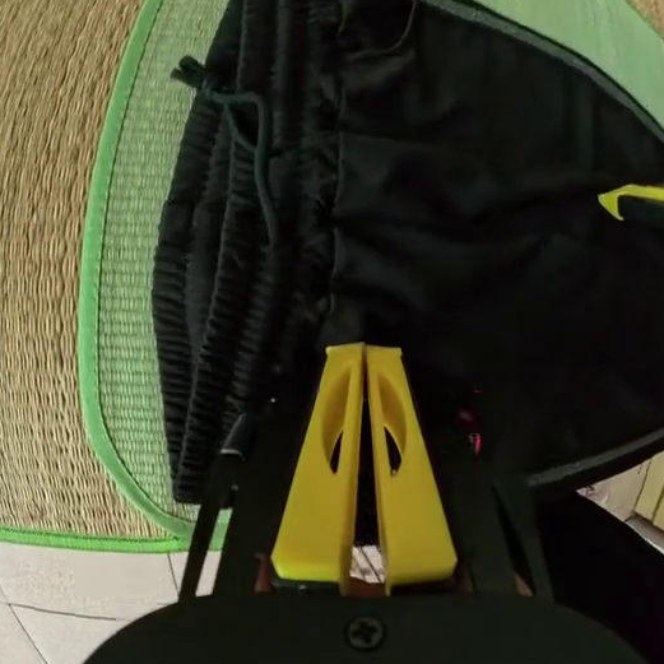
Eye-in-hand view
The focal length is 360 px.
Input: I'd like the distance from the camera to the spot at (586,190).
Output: 38.3 cm
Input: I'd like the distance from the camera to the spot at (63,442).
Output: 26.5 cm
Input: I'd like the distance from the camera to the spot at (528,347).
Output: 37.0 cm
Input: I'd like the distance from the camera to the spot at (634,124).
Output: 40.8 cm
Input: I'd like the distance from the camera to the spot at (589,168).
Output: 38.3 cm
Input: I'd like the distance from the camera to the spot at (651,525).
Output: 167.2 cm
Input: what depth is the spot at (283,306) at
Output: 27.3 cm
